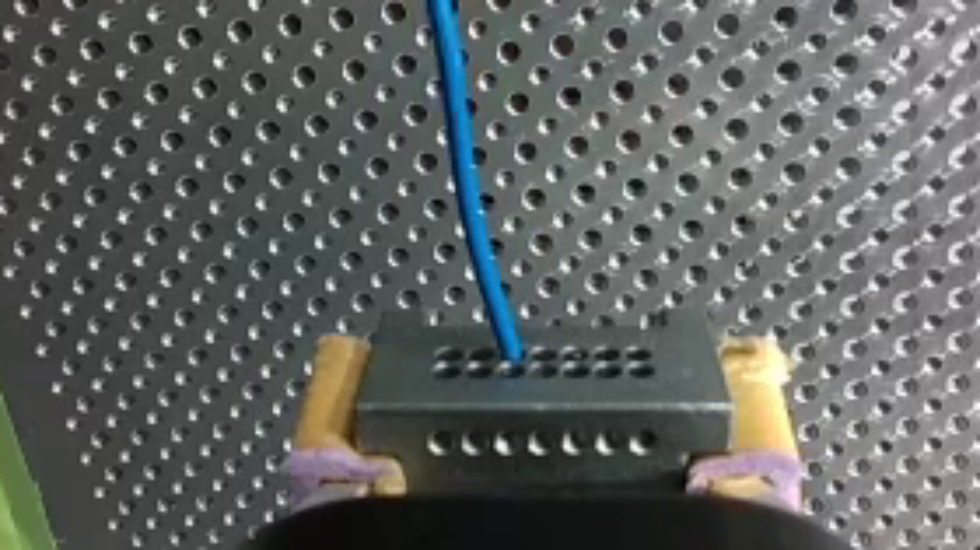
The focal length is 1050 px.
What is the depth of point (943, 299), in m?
0.414
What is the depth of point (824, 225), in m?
0.406
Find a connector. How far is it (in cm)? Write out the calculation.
Location: (540, 418)
Endpoints: (354, 405), (725, 400)
Size in the image = sqrt((725 - 354)^2 + (405 - 400)^2) = 371 px
True size ≈ 3.9 cm
Depth = focal length * true size / size in the image = 1050 * 3.9 / 371 = 11.0 cm
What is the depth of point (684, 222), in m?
0.412
